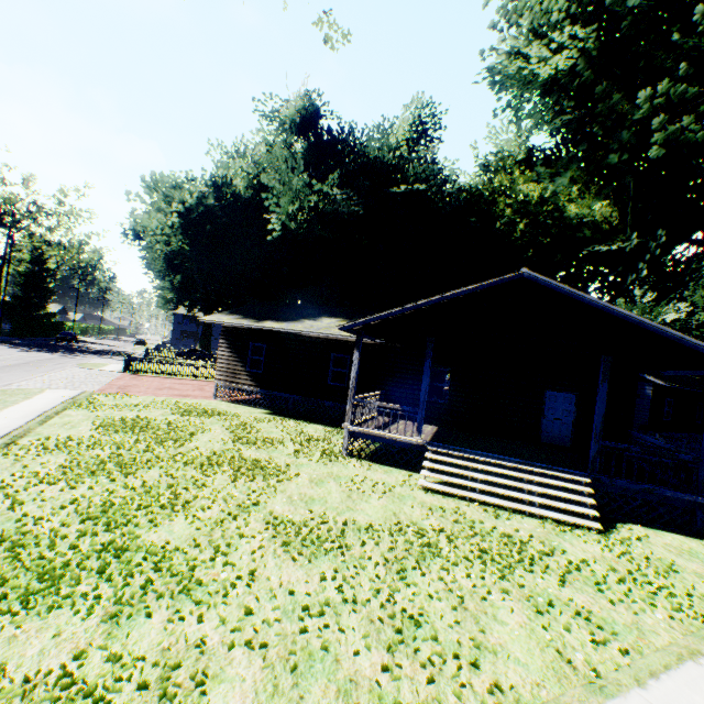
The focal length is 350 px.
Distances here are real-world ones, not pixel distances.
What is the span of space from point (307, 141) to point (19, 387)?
21.5m

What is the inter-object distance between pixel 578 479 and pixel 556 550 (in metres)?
3.13

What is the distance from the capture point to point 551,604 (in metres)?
5.54

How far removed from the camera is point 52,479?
301 inches

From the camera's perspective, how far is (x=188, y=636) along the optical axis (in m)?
4.12

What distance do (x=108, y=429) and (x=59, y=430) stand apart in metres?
1.25

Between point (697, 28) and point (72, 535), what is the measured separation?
28327mm

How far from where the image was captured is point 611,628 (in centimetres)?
523

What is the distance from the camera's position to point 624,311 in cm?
946

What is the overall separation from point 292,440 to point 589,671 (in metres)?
10.5

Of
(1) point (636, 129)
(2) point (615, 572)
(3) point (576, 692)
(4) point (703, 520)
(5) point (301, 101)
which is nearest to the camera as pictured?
(3) point (576, 692)

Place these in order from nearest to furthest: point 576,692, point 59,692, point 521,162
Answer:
point 59,692, point 576,692, point 521,162

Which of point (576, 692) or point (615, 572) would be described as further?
point (615, 572)

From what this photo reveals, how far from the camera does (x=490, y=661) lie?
434 centimetres

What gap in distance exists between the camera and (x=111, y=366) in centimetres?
2881

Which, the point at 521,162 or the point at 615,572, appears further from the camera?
the point at 521,162

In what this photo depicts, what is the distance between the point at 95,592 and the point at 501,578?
6177 mm

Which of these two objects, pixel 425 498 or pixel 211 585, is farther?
pixel 425 498

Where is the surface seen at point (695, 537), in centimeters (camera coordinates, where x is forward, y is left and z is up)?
(918, -896, -483)

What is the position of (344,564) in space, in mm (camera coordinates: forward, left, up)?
(5941, 121, -3593)

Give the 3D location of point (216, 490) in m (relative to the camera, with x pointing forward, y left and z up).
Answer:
(8.12, 3.13, -3.18)

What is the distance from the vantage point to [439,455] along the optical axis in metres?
11.1

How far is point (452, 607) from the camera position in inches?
204
